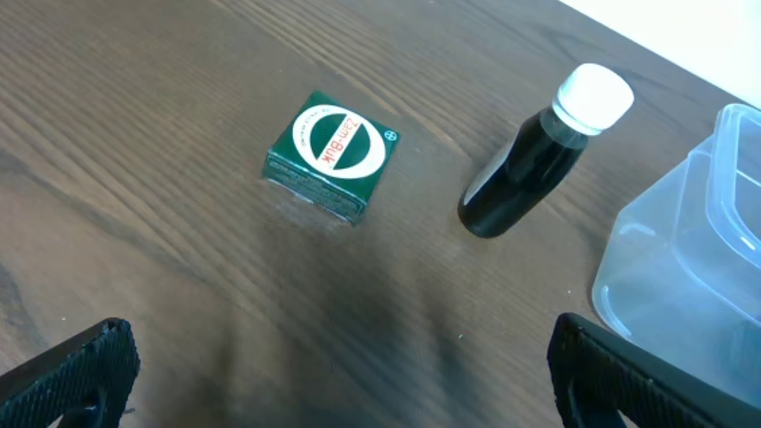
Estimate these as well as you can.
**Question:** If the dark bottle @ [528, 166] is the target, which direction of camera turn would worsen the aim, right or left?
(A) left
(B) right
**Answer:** A

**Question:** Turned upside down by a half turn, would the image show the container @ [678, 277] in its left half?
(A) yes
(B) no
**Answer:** A

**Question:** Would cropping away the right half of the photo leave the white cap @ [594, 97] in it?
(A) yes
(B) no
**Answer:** B

